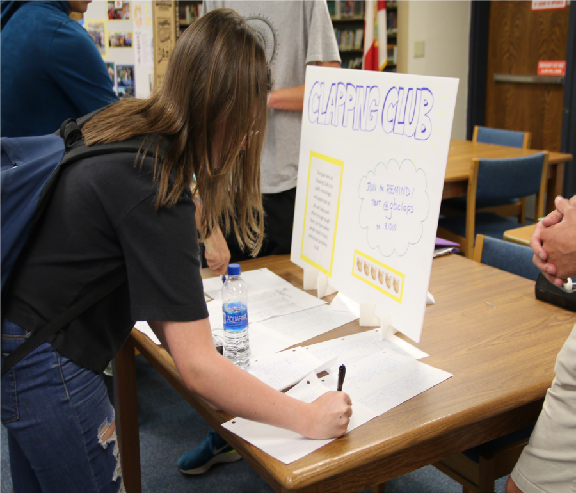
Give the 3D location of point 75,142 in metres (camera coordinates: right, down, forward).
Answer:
(-0.35, -0.17, 0.87)

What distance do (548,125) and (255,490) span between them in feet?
14.2

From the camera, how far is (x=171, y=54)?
3.04 ft

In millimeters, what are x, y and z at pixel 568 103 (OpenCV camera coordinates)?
(2306, -1176, 4398)

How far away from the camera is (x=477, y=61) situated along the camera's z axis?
5.31m

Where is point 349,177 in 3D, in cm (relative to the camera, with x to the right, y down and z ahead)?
(15, -17, 131)

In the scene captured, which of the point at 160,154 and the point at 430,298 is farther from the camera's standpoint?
the point at 430,298

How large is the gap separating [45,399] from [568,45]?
4.71m

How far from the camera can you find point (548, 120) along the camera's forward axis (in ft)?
15.7

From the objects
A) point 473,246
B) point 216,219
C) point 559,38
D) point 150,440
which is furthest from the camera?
point 559,38

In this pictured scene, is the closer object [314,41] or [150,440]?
[314,41]

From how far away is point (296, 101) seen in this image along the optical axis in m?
1.75

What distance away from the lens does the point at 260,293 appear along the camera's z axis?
146cm

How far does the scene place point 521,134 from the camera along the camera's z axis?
3.74 meters

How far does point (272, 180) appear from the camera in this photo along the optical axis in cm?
184

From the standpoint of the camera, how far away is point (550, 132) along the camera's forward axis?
481 centimetres

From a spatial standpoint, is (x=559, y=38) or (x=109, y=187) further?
(x=559, y=38)

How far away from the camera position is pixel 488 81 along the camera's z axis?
17.5 feet

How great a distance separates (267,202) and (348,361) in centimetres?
88

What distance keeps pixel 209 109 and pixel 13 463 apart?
75 cm

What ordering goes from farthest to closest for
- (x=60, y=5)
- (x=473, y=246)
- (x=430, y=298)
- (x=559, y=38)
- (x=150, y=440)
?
(x=559, y=38)
(x=473, y=246)
(x=150, y=440)
(x=60, y=5)
(x=430, y=298)

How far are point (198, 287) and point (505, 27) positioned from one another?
5.24 m

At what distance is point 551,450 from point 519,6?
4986 mm
